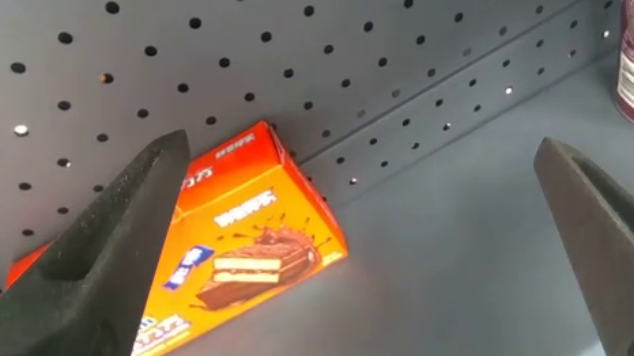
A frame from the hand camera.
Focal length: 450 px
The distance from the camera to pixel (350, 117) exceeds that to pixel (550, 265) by 5.9 cm.
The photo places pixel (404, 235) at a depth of 28.8 cm.
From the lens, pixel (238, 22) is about 23.6 cm away.
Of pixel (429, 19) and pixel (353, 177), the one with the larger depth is pixel (353, 177).
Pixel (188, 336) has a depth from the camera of 30.4 cm.
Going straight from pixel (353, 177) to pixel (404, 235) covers 6.1 cm.
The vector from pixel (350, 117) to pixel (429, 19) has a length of 7.6 cm.
